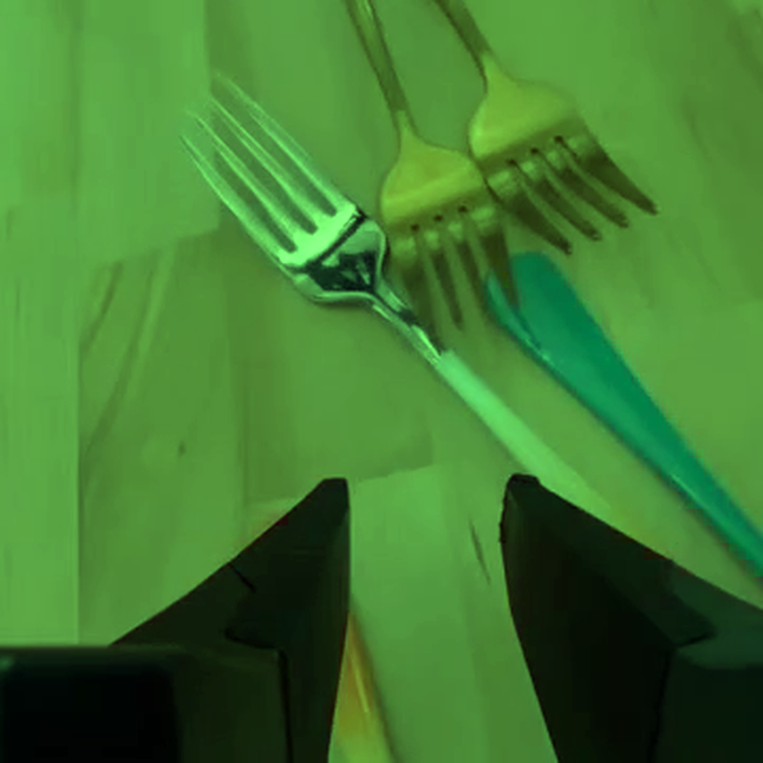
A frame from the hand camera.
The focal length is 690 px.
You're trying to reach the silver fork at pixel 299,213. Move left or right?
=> Left
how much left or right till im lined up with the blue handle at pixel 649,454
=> Right by 45 mm
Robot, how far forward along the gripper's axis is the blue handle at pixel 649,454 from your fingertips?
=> 27 mm
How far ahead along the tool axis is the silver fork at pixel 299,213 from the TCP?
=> 88 mm
